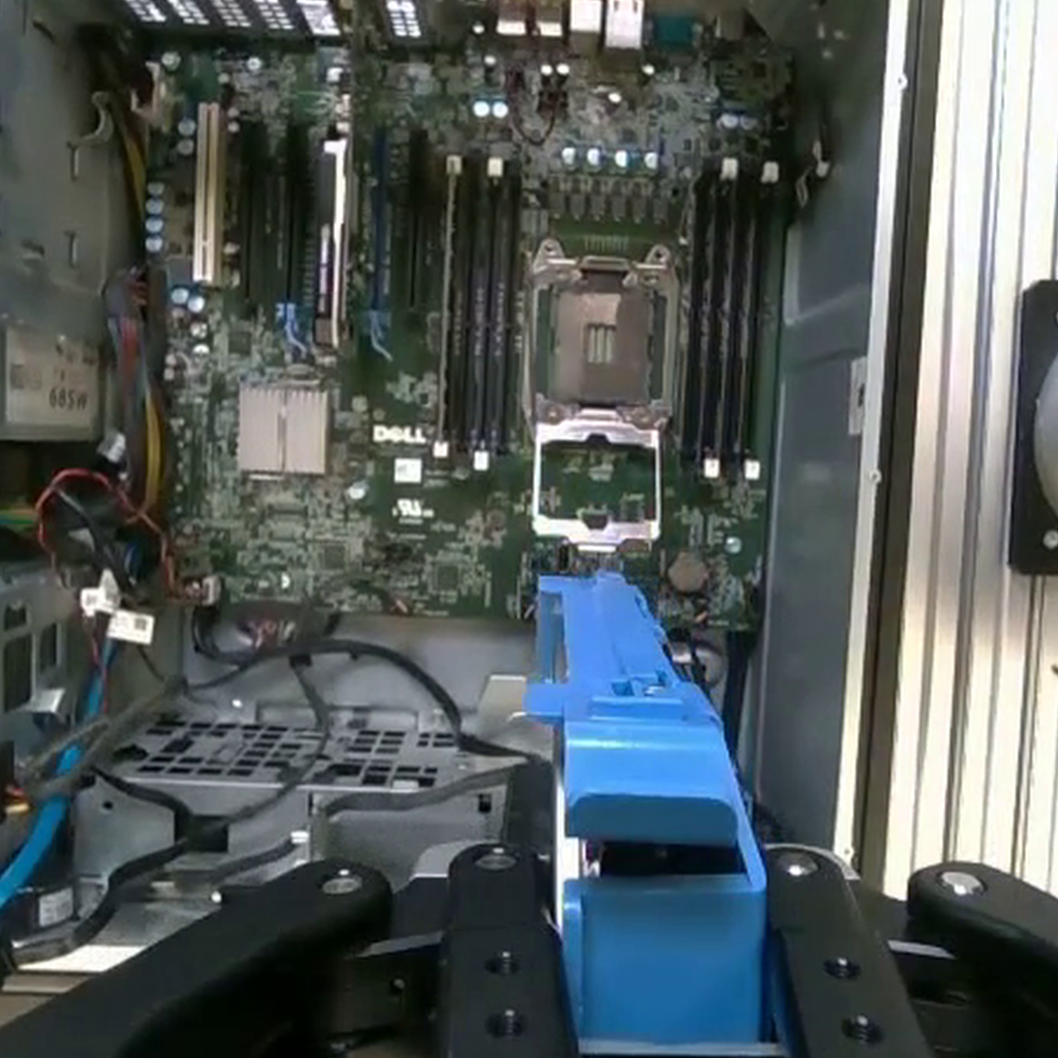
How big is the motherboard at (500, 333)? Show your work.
True size ≈ 31.2 cm
Opposite edges: (170, 333), (777, 333)
Size in pixels = 777 - 170 = 607 px
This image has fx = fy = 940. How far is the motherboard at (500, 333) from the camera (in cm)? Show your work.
Distance = focal length * true size / size in pixels = 940 * 31.2 / 607 = 48.3 cm
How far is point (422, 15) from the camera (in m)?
0.436
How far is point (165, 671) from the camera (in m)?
0.482
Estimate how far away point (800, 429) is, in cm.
44.6
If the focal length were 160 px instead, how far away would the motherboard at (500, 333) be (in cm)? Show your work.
Distance = focal length * true size / size in pixels = 160 * 31.2 / 607 = 8.2 cm
